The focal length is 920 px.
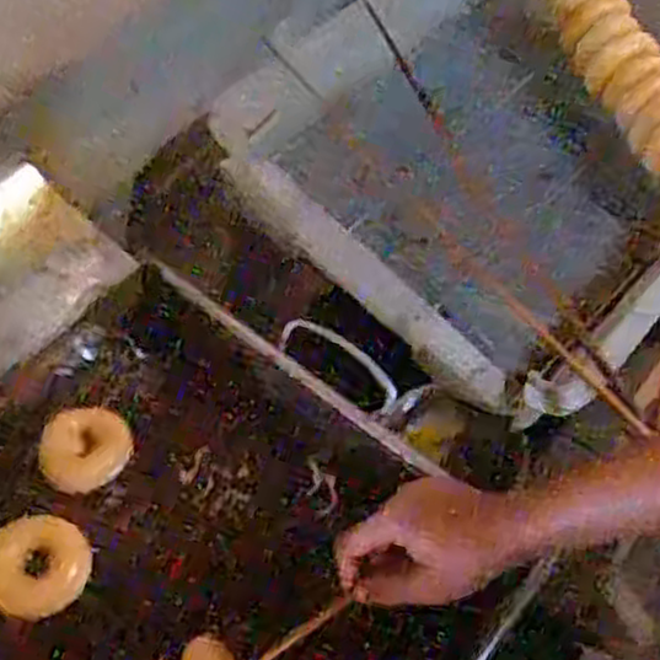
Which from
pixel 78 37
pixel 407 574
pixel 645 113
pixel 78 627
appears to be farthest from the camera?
pixel 645 113

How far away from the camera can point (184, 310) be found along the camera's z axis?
866mm

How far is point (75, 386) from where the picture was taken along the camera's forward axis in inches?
34.73

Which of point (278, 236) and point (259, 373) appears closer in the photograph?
point (259, 373)

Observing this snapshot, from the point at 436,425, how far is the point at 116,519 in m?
0.31

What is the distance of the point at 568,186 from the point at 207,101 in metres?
0.42

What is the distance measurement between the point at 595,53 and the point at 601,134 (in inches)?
4.31

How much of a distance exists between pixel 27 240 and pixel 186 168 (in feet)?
0.56

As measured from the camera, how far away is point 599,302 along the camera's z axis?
103.4 centimetres

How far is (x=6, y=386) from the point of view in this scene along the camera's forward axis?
0.87 m

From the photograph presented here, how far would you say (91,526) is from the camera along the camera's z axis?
0.86m

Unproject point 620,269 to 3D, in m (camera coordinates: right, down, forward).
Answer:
(0.333, -0.069, 1.040)

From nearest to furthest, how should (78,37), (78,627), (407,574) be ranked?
(407,574) < (78,627) < (78,37)

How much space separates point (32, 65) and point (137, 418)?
0.35 metres

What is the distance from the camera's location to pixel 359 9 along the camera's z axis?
1039 mm

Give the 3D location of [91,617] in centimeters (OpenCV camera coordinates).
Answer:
(-20.4, 24.6, 81.2)

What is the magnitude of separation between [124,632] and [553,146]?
0.68 metres

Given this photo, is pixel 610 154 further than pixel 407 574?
Yes

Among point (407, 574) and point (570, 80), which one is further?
point (570, 80)

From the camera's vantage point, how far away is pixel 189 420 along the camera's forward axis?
2.892 feet

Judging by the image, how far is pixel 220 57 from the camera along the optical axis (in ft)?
3.16

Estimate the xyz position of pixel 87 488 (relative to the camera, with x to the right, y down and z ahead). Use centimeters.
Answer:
(-22.3, 14.6, 86.9)

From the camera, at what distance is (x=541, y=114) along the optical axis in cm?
103.5
